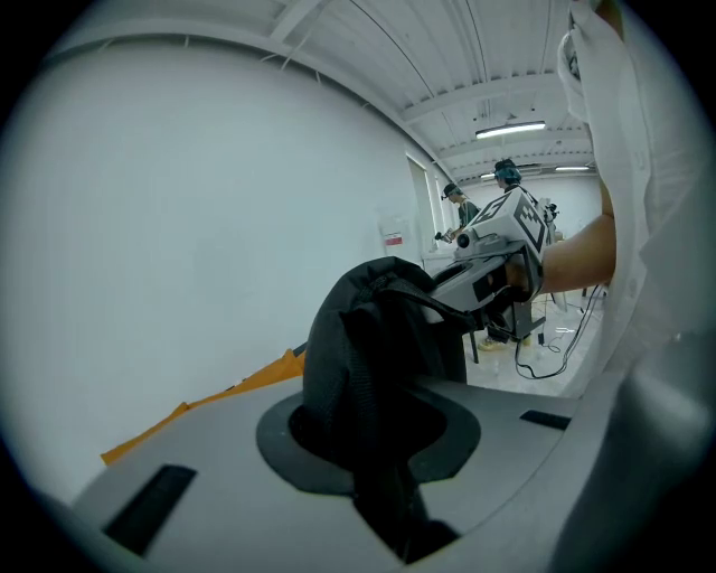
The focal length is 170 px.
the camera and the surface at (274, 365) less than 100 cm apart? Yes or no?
Yes.
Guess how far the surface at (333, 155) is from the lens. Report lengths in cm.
That's 111.1 cm.
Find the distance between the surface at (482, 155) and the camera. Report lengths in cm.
Somewhere near 309.1 cm.
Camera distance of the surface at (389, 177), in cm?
Roughly 172.2 cm from the viewpoint.
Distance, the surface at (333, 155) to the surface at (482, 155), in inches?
That's roughly 178.4 in.
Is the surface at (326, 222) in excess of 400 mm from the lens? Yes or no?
Yes.
